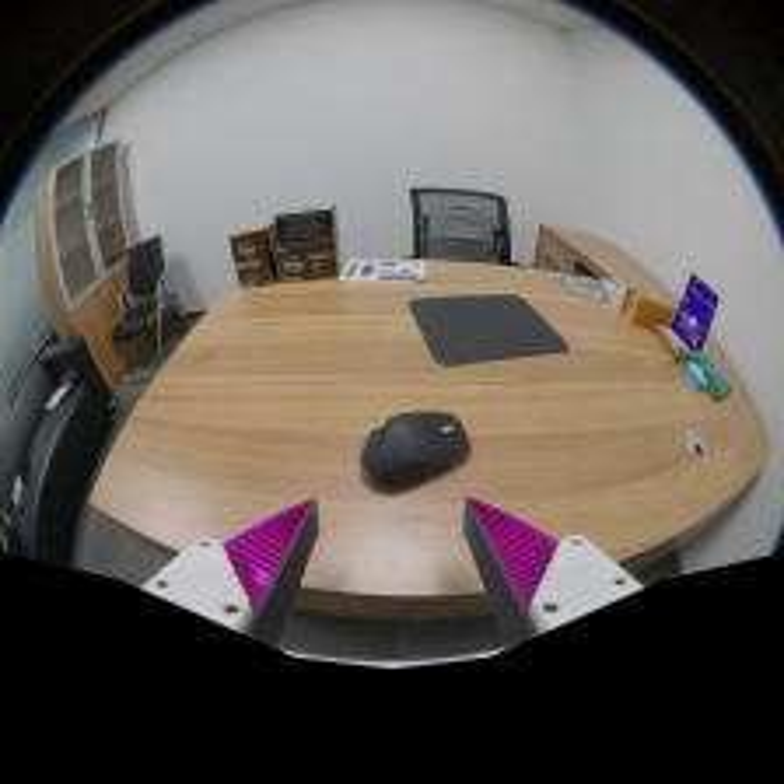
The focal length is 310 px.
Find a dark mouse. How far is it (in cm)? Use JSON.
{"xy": [411, 449], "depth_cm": 28.7}
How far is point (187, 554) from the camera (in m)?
0.081
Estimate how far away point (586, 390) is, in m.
0.401
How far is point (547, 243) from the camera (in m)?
1.259
